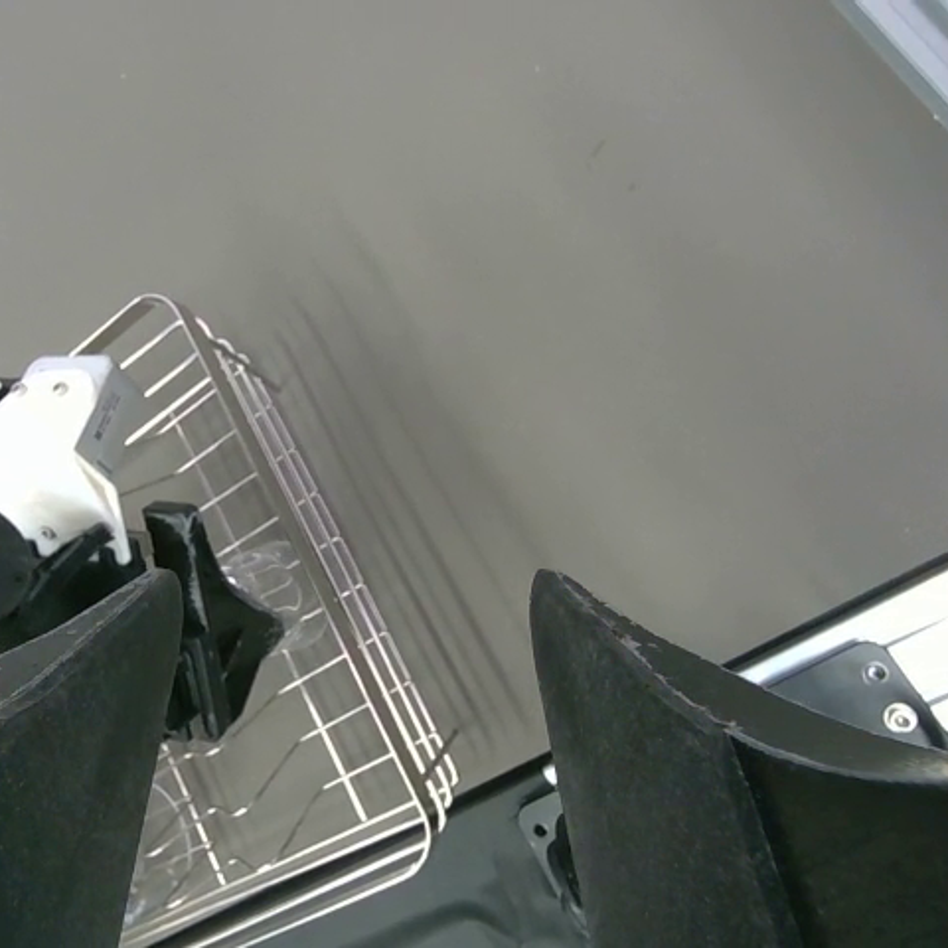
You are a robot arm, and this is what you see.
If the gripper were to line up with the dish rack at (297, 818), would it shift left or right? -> Left.
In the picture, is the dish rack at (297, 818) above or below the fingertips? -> Below.
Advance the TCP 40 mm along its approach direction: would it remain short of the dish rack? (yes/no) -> Yes.
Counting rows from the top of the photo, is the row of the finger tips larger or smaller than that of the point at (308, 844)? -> Smaller.
